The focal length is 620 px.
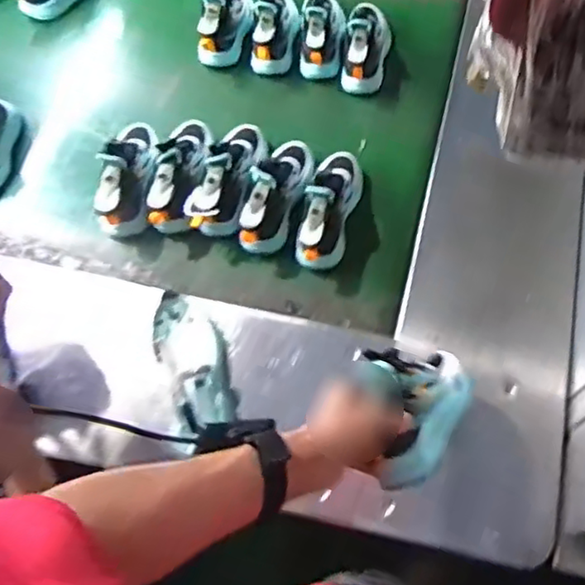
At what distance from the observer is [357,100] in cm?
106.4

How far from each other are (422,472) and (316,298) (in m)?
0.368

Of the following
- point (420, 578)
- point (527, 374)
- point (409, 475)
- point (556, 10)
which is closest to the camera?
point (556, 10)

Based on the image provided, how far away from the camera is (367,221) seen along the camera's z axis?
3.191 feet

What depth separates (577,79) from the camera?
1.247 feet

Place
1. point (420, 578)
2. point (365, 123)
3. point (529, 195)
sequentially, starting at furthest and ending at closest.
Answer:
point (420, 578)
point (365, 123)
point (529, 195)

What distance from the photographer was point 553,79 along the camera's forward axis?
38.5 cm

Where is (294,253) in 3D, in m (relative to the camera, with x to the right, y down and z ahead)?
(0.008, -0.062, 0.962)

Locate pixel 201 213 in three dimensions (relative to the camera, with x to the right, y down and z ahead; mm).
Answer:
(-125, -119, 933)

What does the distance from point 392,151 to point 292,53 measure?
26.9 centimetres

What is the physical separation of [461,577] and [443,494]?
803 mm

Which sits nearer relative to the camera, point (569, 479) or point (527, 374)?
point (569, 479)

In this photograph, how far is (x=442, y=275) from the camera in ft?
2.957

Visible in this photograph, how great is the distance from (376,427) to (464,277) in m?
0.375

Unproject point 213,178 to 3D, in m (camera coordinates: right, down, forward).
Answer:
(-0.110, -0.172, 0.938)

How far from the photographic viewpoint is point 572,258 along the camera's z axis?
86.9 cm

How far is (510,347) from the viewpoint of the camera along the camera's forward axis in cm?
83.9

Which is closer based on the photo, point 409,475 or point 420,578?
point 409,475

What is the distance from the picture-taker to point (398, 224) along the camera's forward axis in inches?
37.45

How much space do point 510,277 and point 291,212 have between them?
1.144 ft

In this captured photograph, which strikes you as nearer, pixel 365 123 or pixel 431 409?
pixel 431 409

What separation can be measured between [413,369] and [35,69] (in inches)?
40.14

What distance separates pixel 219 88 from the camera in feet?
3.641
